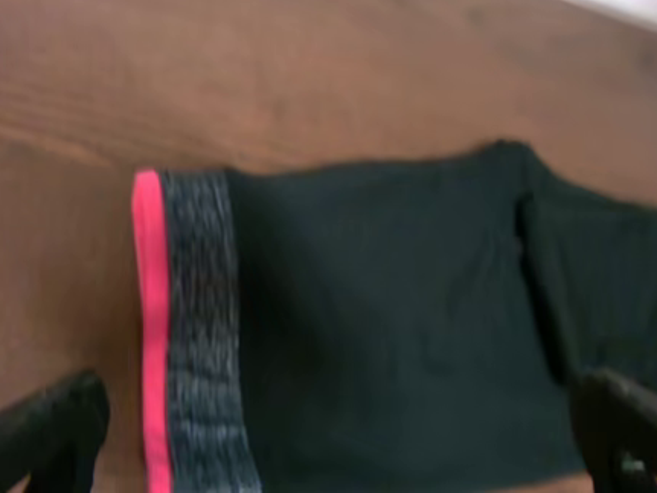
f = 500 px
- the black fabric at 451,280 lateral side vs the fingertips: Right.
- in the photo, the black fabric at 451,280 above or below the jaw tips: Above.
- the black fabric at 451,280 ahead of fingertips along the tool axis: 212 mm.
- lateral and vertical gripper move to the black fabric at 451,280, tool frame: 74 mm to the right, 112 mm down.
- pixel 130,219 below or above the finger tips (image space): Above.
